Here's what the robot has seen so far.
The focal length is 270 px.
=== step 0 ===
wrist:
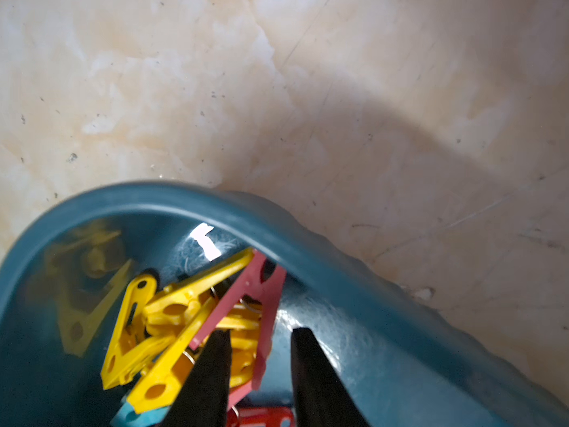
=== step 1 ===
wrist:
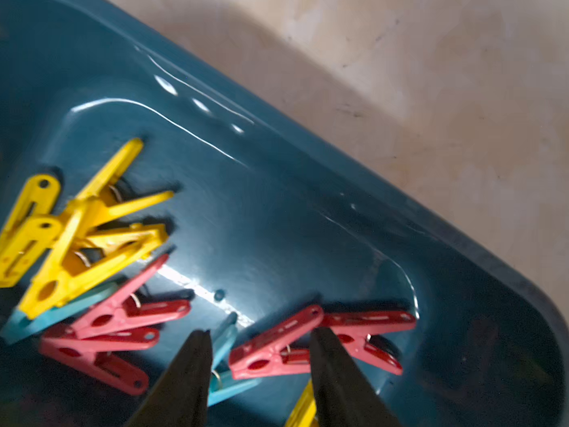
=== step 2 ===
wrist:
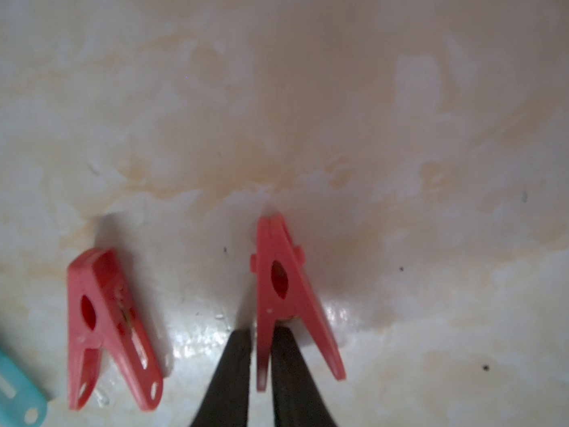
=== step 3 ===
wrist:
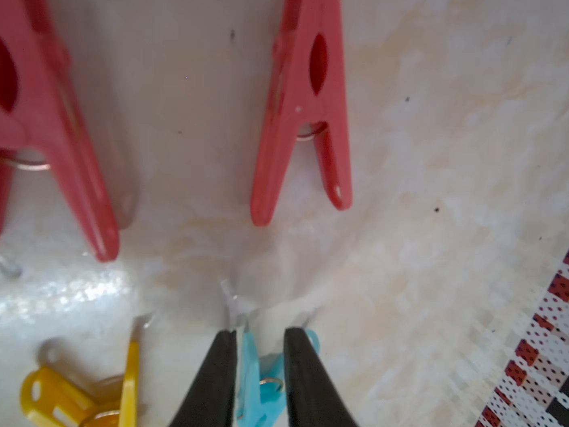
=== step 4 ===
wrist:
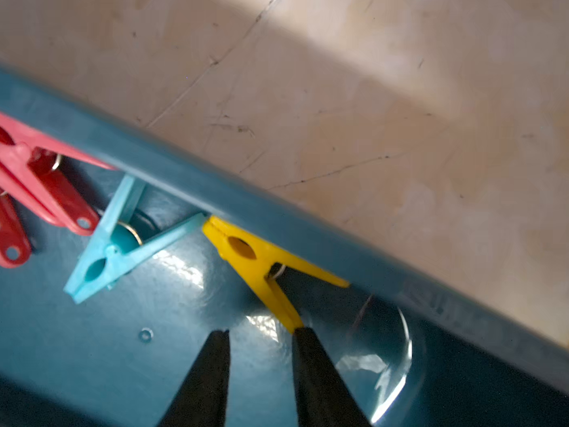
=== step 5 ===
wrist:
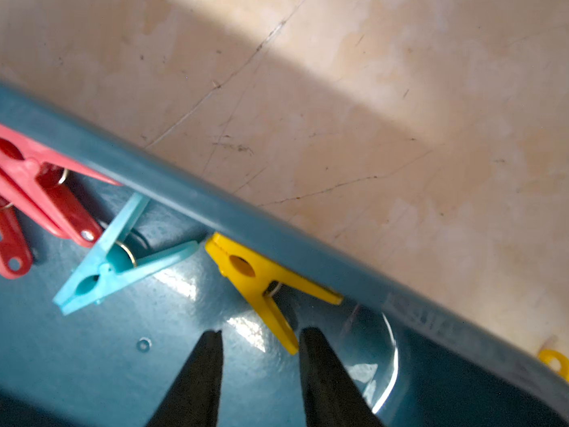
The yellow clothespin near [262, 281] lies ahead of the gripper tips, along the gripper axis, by 0.019 m.
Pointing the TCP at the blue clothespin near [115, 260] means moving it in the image up.
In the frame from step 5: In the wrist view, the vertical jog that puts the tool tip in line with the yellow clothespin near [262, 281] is 0.013 m up.
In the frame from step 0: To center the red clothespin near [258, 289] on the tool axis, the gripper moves 0.000 m to the right and 0.015 m up.
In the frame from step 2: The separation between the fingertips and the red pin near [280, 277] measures 0.033 m.
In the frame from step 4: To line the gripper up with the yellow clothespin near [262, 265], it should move 0.001 m to the right and 0.024 m up.
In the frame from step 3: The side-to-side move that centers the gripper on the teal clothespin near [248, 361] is 0.003 m to the left.
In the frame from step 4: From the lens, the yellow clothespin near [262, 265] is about 0.097 m away.
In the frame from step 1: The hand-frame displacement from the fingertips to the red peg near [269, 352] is 0.006 m to the right, 0.043 m down and 0.030 m forward.
